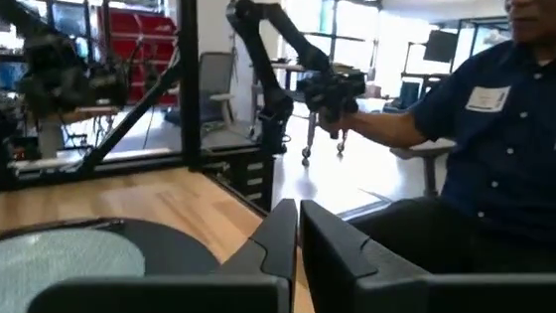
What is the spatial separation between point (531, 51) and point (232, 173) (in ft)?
2.37

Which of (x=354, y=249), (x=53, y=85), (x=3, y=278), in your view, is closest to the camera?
(x=354, y=249)

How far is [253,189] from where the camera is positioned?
88.0 centimetres

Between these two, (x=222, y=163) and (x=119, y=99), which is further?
(x=222, y=163)

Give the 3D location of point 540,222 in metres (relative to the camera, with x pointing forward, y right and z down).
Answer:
(0.692, 0.564, 0.141)

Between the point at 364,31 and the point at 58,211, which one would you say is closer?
the point at 58,211

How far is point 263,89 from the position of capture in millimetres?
855

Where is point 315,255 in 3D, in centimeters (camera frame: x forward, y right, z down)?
(8.4, 1.0, 2.6)

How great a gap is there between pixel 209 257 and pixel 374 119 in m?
0.61

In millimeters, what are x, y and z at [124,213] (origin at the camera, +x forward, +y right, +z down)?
(515, -249, 92)

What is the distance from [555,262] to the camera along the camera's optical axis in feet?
2.18

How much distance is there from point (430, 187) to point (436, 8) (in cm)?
430.3

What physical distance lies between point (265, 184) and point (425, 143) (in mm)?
530

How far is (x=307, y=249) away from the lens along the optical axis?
3.64 inches

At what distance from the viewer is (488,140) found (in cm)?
75.8

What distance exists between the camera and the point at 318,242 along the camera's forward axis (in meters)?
0.08

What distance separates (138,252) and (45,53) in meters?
0.37

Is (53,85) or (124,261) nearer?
(124,261)

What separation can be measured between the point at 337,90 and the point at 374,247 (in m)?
0.69

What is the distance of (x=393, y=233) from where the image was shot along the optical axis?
2.885 ft

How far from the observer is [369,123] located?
0.84 meters

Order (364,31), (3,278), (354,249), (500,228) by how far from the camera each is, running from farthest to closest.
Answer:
(364,31)
(500,228)
(3,278)
(354,249)

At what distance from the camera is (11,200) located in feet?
1.76
